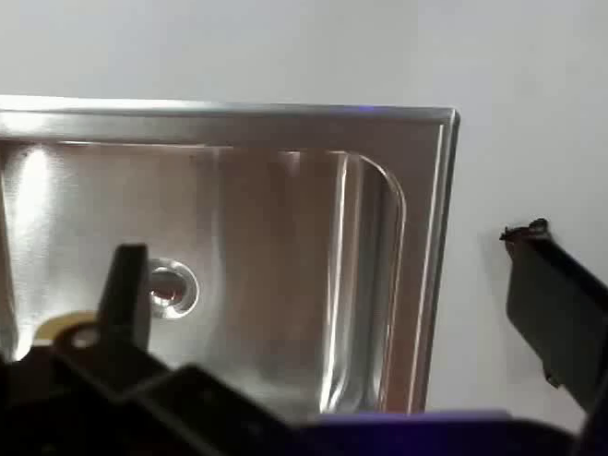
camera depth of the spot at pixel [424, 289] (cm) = 54
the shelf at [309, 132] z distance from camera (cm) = Not in frame.
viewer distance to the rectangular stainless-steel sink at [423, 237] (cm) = 53
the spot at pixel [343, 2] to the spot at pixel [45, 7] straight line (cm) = 22
